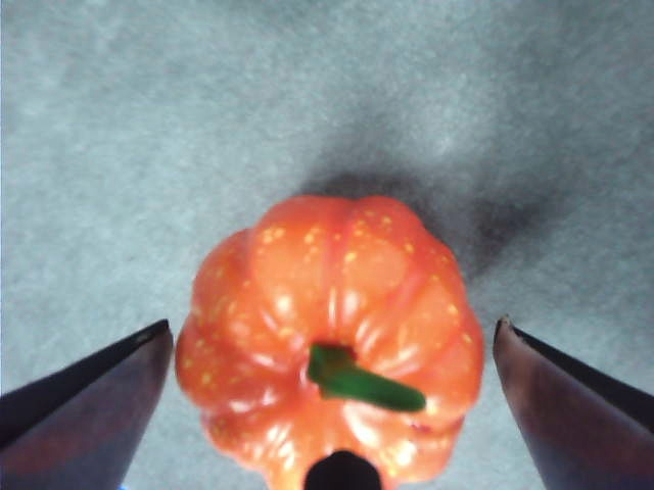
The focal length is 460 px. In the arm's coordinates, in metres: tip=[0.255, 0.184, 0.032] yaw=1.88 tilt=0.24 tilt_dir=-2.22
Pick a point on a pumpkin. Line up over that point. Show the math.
Pumpkin: at (329, 331)
Spot straight below the gripper: (334, 332)
Gap right in the image: about 0.004 m
Gap up in the image: about 0.013 m
Image right, in the arm's axes = (cos(yaw), sin(yaw)) = (cos(1.88), sin(1.88)) = (-0.304, 0.953)
Image up, in the arm's axes = (-sin(yaw), cos(yaw)) = (-0.953, -0.304)
Move = gap right * image right + gap up * image up = 0.004 * (-0.304, 0.953) + 0.013 * (-0.953, -0.304) = (-0.014, 0.000) m
Goal = tip + move = (0.255, 0.184) + (-0.014, 0.000) = (0.241, 0.184) m
Length of the move = sqrt((-0.014)^2 + 0.000^2) = 0.014 m
Lined up to begin with (within 0.02 m)? 0.014 < 0.02, so yes
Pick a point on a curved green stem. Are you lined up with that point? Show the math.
Curved green stem: at (360, 383)
Spot straight below the gripper: (334, 332)
Gap right in the image: about 0.011 m
Gap up in the image: about 0.008 m (measured in the arm's xy plane; from this camera angle, the point appears below the landing spot)
Image right, in the arm's axes = (cos(yaw), sin(yaw)) = (cos(1.88), sin(1.88)) = (-0.304, 0.953)
Image up, in the arm's axes = (-sin(yaw), cos(yaw)) = (-0.953, -0.304)
Move = gap right * image right + gap up * image up = 0.011 * (-0.304, 0.953) + 0.008 * (-0.953, -0.304) = (-0.011, 0.008) m
Goal = tip + move = (0.255, 0.184) + (-0.011, 0.008) = (0.244, 0.192) m
Length of the move = sqrt((-0.011)^2 + 0.008^2) = 0.014 m
Lined up (within 0.02 m)? 0.014 < 0.02, so yes
